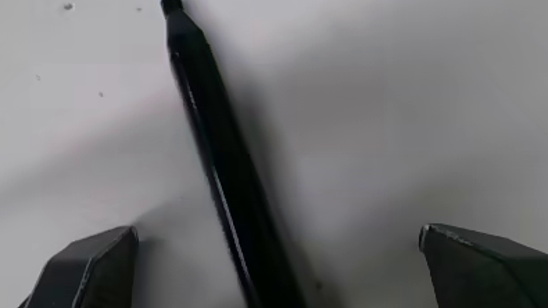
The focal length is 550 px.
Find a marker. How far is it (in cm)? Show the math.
Position in the image: (242, 233)
Endpoints: (238, 278), (289, 260)
Size in pixels = √((289 - 238)² + (278 - 260)²) = 54 px
True size ≈ 1.0 cm
Depth = focal length × true size / size in pixels = 550 × 1.0 / 54 = 10.2 cm
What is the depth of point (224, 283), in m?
0.11
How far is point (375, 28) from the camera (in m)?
0.13
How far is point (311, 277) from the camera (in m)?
0.11
